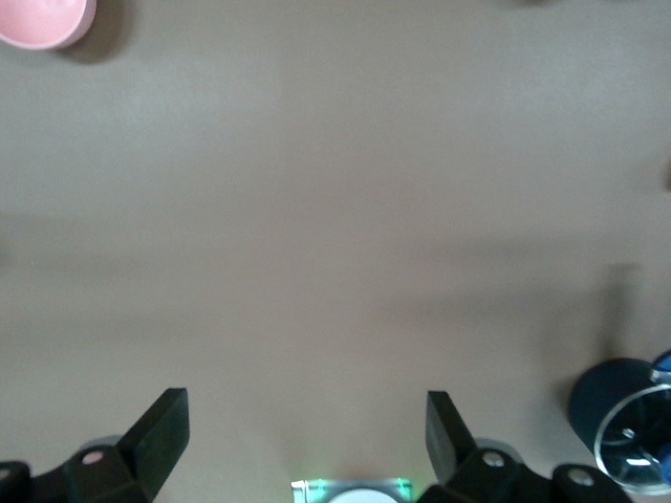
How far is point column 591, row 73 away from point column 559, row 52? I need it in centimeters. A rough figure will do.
5 cm
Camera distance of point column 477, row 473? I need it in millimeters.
99 mm
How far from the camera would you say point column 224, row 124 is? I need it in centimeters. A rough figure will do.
52 cm
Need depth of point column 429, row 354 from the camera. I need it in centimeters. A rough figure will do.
60 cm
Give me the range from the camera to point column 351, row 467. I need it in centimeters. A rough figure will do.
66 cm
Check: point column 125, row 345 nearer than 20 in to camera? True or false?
false
